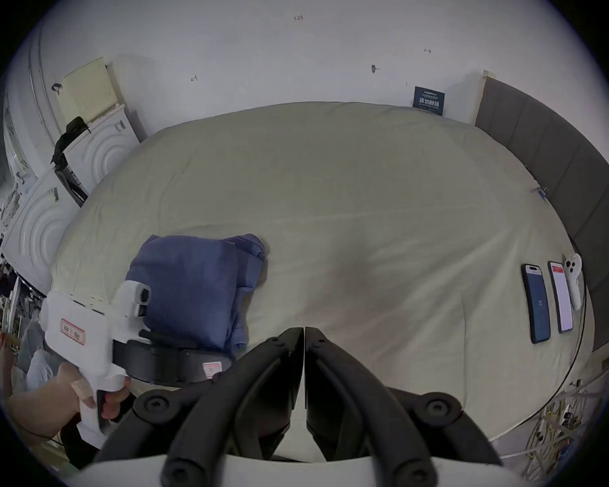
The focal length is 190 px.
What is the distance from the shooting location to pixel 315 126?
54.2cm

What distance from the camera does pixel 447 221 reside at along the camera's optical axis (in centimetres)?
27.9

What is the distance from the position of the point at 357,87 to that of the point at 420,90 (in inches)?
13.07

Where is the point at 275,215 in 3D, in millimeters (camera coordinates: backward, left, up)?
(-316, 48, 46)

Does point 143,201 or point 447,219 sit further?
point 143,201

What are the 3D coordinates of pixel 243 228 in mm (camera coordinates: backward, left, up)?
(-307, 101, 25)

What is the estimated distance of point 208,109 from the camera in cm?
90.0

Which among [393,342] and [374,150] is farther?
[374,150]

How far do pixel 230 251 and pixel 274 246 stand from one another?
0.071m

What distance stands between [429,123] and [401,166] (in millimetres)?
442

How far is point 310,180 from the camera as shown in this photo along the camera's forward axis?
1.192ft

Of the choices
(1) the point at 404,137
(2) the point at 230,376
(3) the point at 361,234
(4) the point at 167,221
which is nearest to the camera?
(2) the point at 230,376

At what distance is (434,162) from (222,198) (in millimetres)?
497

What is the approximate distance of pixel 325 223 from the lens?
0.977ft

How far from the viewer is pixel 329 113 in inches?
24.80

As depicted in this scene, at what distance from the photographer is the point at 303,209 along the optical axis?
31.9 cm

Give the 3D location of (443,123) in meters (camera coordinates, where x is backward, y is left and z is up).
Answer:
(-0.562, -0.570, 0.490)

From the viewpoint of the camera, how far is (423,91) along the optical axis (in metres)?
0.662

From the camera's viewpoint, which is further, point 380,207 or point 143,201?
point 143,201

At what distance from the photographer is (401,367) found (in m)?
0.172

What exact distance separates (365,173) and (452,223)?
0.194 metres

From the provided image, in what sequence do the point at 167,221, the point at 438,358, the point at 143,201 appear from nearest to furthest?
the point at 438,358, the point at 167,221, the point at 143,201

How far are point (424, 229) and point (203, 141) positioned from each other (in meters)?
0.746
